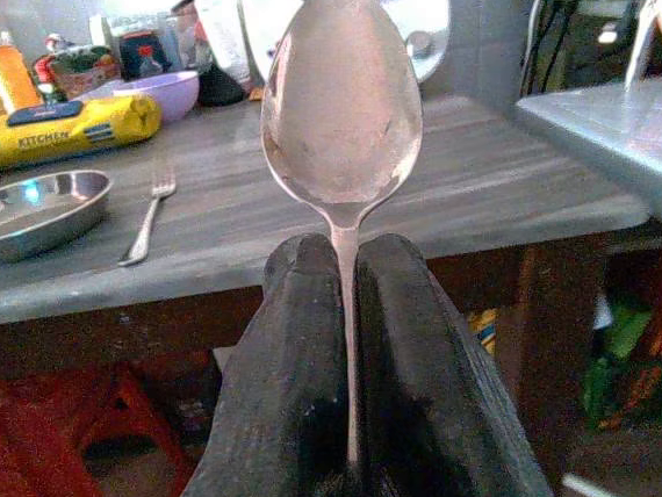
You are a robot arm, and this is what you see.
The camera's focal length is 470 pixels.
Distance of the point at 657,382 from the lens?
87.3cm

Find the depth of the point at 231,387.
6.2cm

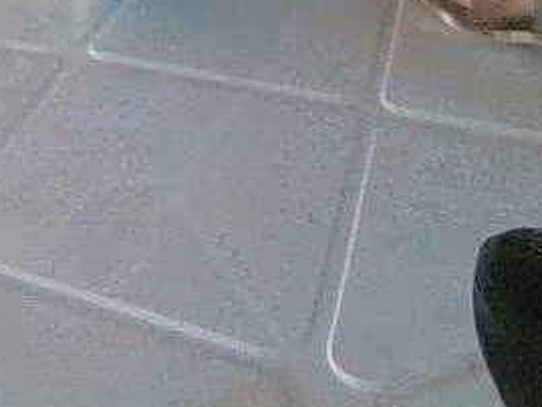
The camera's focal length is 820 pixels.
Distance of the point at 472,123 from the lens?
24.1cm

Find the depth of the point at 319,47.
28.4cm

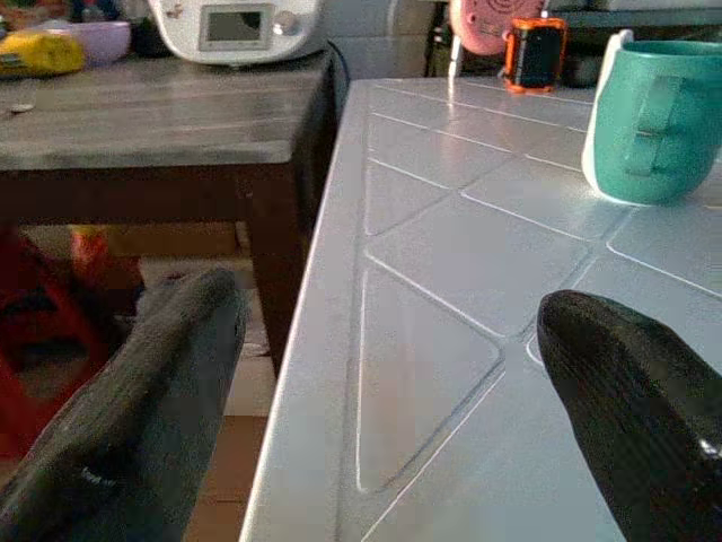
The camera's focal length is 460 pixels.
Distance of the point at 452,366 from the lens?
18.3cm

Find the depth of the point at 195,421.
7.3cm

